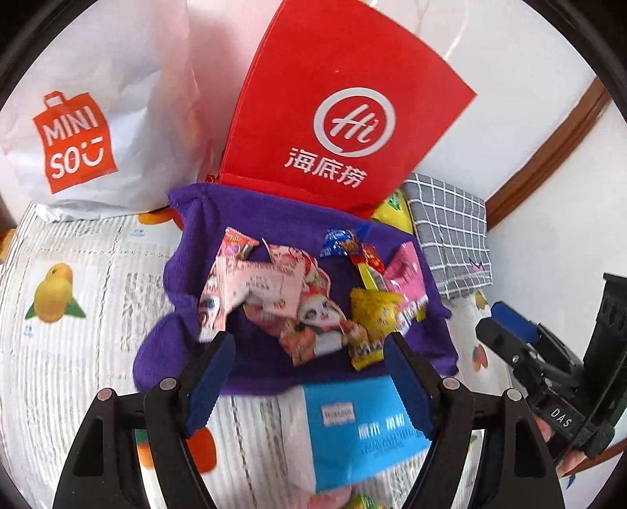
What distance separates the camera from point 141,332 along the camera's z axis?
0.167m

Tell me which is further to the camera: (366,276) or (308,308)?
(366,276)

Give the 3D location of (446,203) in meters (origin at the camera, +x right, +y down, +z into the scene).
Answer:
(0.284, -0.141, 0.423)

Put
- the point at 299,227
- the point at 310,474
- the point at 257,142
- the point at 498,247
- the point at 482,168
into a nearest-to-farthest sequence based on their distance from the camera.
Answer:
the point at 310,474, the point at 257,142, the point at 299,227, the point at 482,168, the point at 498,247

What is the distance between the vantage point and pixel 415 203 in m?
0.370

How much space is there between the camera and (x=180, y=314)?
0.522ft

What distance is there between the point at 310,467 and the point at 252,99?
0.296 metres

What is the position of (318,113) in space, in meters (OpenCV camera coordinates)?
(0.009, -0.149, 0.191)

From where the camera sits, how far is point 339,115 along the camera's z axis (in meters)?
0.195

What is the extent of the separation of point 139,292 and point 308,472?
20.7 cm

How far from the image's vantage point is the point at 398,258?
29.7 cm

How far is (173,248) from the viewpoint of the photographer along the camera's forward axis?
0.727 feet

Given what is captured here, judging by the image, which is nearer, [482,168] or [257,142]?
[257,142]

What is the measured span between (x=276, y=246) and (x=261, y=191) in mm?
71

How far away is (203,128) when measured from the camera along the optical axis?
21.2 cm

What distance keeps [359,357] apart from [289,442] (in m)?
0.110

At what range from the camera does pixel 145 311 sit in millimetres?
177

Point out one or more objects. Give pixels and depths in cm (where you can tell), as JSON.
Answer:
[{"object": "pink-and-white packet", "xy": [263, 289], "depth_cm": 18.5}, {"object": "purple cloth", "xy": [204, 235], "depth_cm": 22.8}, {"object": "panda packet", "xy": [318, 317], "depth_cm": 18.5}, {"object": "white Miniso bag", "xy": [98, 117]}, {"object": "blue box", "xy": [365, 423], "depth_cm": 15.3}]
